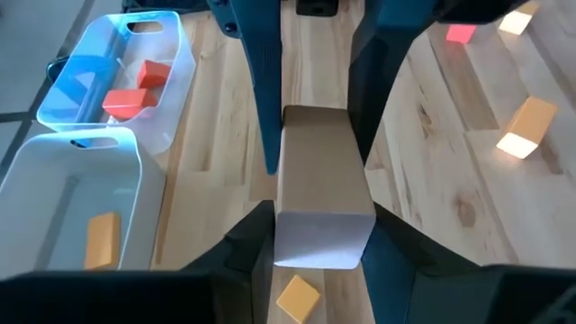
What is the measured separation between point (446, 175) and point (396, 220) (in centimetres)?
28.6

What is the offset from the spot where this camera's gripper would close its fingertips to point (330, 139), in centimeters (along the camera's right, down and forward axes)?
(0.6, -2.9, 0.6)

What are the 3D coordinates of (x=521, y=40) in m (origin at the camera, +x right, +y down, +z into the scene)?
(0.333, -0.179, 0.414)

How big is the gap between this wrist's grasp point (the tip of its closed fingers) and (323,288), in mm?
212

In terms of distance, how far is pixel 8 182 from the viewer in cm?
30.2

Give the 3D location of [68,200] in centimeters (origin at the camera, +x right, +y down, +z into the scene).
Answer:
(-28.2, 4.5, 36.8)

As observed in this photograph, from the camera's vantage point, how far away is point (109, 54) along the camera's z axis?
17.92 inches

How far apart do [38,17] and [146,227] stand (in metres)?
3.110

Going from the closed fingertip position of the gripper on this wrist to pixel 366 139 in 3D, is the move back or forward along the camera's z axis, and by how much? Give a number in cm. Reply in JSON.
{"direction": "forward", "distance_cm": 2.3}

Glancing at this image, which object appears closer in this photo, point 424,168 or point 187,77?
point 424,168

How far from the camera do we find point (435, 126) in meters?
0.364

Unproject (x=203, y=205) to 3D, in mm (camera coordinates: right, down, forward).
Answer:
(-104, 49, 351)

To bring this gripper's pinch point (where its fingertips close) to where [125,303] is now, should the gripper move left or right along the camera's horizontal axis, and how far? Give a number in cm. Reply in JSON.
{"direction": "left", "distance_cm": 3.0}

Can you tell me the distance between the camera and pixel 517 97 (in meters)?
0.369

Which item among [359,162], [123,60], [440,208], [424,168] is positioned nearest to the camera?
[359,162]

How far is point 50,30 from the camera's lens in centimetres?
228.7

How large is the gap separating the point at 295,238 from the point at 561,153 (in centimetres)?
38.8

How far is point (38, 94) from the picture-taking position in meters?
1.916

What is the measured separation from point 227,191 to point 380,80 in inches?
10.60

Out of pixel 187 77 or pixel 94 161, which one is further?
pixel 187 77

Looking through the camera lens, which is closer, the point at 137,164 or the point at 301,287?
the point at 301,287

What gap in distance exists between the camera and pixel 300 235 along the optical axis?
8.9 centimetres

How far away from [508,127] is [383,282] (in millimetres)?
344

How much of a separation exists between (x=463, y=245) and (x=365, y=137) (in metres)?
0.235

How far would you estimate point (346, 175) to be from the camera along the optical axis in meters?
0.098

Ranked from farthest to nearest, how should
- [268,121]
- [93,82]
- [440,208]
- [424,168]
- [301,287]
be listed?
[93,82], [424,168], [440,208], [301,287], [268,121]

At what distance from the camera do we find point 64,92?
374 mm
